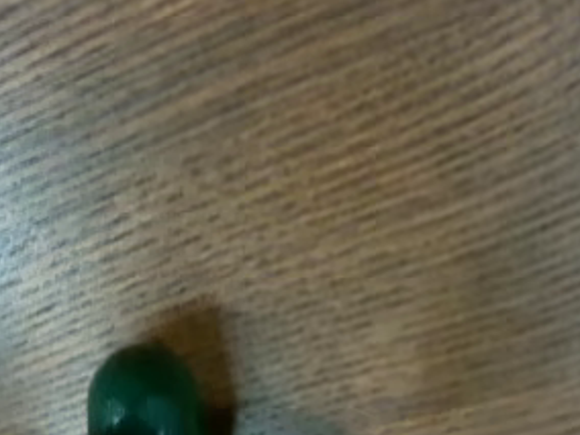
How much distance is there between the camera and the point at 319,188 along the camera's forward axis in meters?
0.099

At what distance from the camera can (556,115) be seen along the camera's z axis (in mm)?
95

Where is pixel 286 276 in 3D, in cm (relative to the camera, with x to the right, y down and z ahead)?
(-0.1, 0.9, 10.3)

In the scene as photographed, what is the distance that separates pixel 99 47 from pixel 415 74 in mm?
45

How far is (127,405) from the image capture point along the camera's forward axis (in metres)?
0.095

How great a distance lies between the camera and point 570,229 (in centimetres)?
10.0

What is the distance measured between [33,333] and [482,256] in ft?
0.241

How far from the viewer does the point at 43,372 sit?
110 millimetres

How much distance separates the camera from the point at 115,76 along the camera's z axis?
0.096 m

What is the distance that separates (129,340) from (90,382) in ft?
0.037

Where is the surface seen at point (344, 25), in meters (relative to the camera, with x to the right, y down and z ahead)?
(0.007, -0.026, 0.093)

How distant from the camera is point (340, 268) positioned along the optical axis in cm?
10.3

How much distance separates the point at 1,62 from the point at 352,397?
0.075 meters

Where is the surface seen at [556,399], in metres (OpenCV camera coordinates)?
(0.042, 0.029, 0.107)

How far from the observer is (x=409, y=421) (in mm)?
109

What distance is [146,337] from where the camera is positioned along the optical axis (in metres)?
0.107

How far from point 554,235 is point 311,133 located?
0.039m

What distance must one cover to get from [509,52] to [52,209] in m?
0.071
